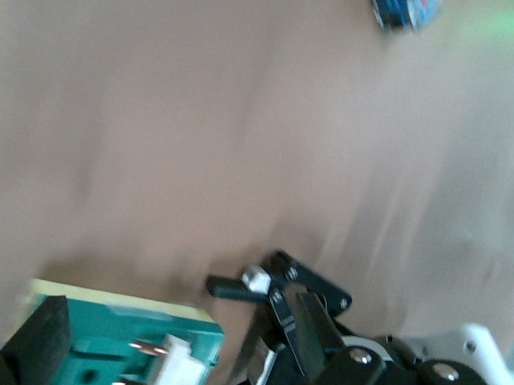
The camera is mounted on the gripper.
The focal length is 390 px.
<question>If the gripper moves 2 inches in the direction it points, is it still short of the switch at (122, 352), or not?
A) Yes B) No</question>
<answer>B</answer>
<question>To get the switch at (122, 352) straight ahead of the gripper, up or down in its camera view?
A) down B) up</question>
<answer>A</answer>
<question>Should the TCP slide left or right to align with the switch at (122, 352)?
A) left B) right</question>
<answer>A</answer>
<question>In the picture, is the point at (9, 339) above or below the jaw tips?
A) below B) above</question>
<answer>A</answer>
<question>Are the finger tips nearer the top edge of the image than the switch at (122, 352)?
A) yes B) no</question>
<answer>A</answer>
